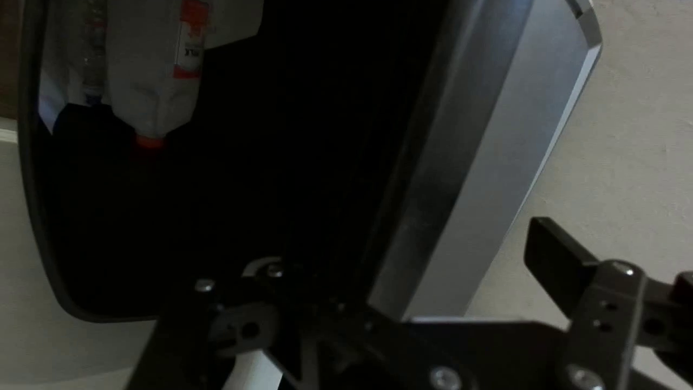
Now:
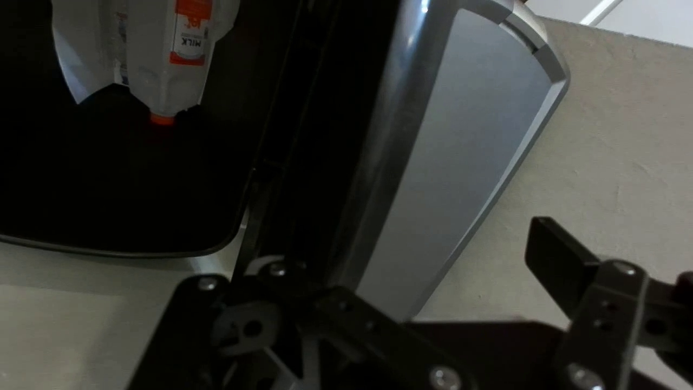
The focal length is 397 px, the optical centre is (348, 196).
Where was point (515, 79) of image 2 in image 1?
[563, 47]
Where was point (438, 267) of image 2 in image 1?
[495, 252]
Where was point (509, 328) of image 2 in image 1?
on the gripper
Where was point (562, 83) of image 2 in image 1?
[597, 48]
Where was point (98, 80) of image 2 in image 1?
[62, 100]
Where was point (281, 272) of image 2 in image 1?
on the gripper
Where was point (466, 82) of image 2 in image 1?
[526, 55]
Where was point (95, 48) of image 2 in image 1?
[58, 64]
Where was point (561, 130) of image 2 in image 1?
[591, 95]
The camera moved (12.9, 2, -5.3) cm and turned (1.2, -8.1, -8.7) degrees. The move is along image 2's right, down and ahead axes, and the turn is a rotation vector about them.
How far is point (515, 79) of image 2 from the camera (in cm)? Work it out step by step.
Match in image 1: (563, 47)
Lens distortion: small
With the camera's turn undone = (563, 47) rotated by (-1.2, 8.1, 8.7) degrees = (662, 84)
Disparity in x = 662 − 515 = 147 px
Pixels from centre = 662 − 348 = 314 px
Depth = (focal length × move right − pixels from centre × move ahead) / disparity = (397 × 12.9 − 314 × (-5.3)) / 147 = (5121.3 − (-1664.2)) / 147 = 6785.5 / 147 = 46.2 cm
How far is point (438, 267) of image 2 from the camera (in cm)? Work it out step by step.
Match in image 1: (495, 252)
Lens distortion: small
With the camera's turn undone = (495, 252) rotated by (-1.2, 8.1, 8.7) degrees = (551, 292)
Disparity in x = 551 − 438 = 113 px
Pixels from centre = 551 − 348 = 203 px
Depth = (focal length × move right − pixels from centre × move ahead) / disparity = (397 × 12.9 − 203 × (-5.3)) / 113 = (5121.3 − (-1075.9)) / 113 = 6197.2 / 113 = 54.8 cm
